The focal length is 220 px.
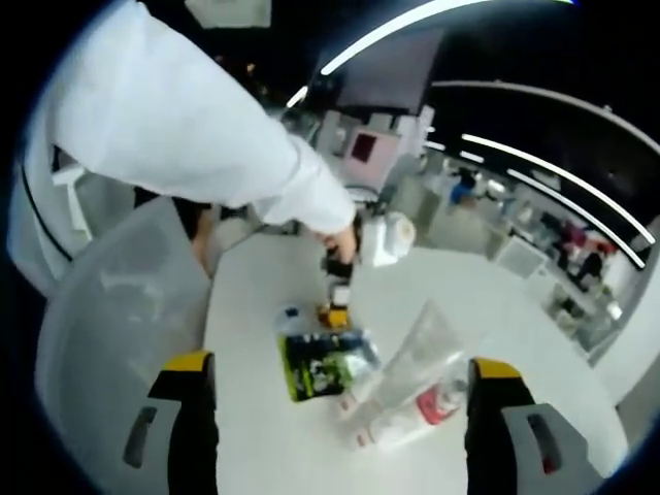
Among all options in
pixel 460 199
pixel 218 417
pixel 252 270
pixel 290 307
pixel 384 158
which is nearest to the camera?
pixel 218 417

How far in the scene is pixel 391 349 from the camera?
0.363 meters

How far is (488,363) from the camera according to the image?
8.4cm

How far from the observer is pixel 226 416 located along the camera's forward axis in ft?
0.611

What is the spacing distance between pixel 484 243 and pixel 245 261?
262.3 cm

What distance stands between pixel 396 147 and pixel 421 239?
8.247 ft

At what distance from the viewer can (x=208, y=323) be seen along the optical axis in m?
0.298

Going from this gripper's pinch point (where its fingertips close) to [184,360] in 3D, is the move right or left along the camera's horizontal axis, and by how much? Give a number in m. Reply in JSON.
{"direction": "left", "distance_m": 0.090}

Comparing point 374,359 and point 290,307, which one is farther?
point 290,307

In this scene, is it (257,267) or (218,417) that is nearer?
(218,417)

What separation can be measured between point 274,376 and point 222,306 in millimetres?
162

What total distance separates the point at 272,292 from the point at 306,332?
11.4cm

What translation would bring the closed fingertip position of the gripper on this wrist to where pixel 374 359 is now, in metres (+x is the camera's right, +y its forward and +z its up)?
(0.041, 0.206, -0.116)

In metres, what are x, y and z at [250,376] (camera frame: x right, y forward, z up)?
(-0.129, 0.249, -0.166)

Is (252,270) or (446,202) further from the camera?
(446,202)

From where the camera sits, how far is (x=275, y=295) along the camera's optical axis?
40.7 cm

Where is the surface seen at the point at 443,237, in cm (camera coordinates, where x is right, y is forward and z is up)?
(136.6, 274.6, 25.9)

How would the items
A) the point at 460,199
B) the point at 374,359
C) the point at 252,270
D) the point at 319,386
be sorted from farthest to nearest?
1. the point at 460,199
2. the point at 252,270
3. the point at 374,359
4. the point at 319,386

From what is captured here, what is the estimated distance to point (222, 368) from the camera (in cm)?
24.3

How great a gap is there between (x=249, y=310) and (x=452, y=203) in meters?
2.931

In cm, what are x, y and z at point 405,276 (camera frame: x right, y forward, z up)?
(17.8, 60.4, -5.7)

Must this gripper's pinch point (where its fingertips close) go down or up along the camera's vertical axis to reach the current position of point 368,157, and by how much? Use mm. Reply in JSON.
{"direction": "up", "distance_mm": 433}

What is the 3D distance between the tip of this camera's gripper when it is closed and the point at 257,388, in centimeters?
20.7

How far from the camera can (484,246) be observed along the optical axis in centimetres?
224.8

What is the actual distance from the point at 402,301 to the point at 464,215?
248.5 cm

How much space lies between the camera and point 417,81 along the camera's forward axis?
1.412ft

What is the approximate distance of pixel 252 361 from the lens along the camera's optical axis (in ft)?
0.890
